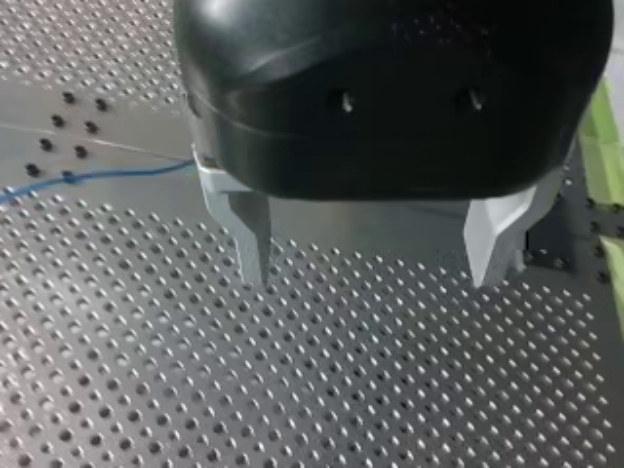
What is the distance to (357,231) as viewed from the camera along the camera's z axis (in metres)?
0.544

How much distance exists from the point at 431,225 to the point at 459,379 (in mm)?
152

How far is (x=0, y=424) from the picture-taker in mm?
403

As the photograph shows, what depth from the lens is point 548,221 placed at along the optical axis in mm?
588

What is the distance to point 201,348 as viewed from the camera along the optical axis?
45.6 cm

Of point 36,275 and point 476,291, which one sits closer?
point 36,275

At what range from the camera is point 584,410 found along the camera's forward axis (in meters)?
0.483

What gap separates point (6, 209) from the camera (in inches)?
19.36

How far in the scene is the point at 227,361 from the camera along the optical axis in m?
0.453

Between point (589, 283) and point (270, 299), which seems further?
point (589, 283)

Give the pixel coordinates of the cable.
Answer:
(39,186)

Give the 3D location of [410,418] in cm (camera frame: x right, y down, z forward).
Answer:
(7.6, 14.3, 45.4)

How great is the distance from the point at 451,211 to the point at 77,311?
0.347 meters

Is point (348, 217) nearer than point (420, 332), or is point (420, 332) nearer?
point (420, 332)

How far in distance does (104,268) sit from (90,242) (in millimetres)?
27

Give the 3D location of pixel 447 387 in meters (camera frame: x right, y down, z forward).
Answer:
(0.110, 0.124, 0.474)

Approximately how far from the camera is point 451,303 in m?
0.521

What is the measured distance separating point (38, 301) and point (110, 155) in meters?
0.152
